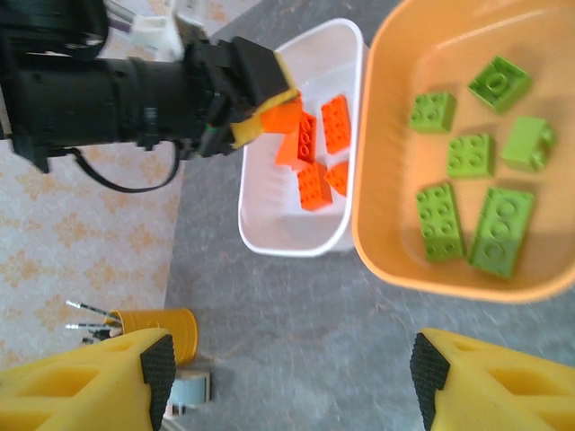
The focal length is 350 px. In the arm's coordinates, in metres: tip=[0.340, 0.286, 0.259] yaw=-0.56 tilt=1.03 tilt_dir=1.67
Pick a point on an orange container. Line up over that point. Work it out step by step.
Orange container: pixel (395, 180)
Spot straight below the gripper: (529, 325)
Gap right in the picture ≈ -0.081 m
Gap up in the picture ≈ 0.129 m
Picture right, in the arm's axes = (cos(yaw), sin(yaw)) = (cos(-0.56), sin(-0.56)) = (0.847, -0.531)
Picture up, in the arm's axes = (-sin(yaw), cos(yaw)) = (0.531, 0.847)
Move = gap right × picture right + gap up × picture up = -0.081 × (0.847, -0.531) + 0.129 × (0.531, 0.847) = (0.000, 0.152) m
Goal = tip + move = (0.340, 0.286) + (0.000, 0.152) = (0.340, 0.438) m
Distance to move = √(0.000² + 0.152²) = 0.152 m
Lined up before moving (within 0.02 m)? 0.152 ≥ 0.02, so no
